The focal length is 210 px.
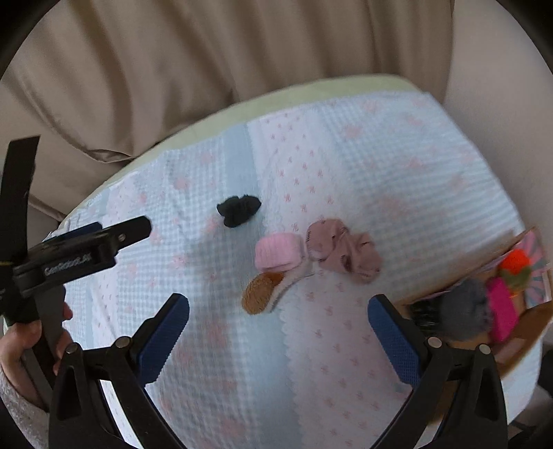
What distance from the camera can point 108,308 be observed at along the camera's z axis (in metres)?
0.40

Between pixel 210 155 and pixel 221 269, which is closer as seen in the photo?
pixel 221 269

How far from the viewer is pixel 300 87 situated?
1.688ft

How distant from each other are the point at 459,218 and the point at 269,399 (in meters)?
0.44

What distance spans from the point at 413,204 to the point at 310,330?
0.873ft

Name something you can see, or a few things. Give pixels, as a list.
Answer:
- cardboard box (532, 321)

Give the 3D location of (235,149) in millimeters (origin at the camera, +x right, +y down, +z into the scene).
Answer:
(-97, -194, 457)

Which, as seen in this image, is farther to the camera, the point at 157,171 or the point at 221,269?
the point at 157,171

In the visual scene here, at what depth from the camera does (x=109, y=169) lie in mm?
600

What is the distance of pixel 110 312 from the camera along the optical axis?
0.39 meters

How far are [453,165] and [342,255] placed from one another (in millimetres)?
315

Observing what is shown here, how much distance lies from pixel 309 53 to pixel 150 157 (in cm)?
58.8

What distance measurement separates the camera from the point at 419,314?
0.750ft

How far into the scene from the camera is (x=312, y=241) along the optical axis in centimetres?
32.4

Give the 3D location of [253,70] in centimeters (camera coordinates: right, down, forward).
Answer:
(-7.4, -48.3, 49.0)

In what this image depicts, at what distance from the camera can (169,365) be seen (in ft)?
1.03

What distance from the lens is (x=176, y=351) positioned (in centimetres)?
32.2

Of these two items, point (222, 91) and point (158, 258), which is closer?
point (158, 258)
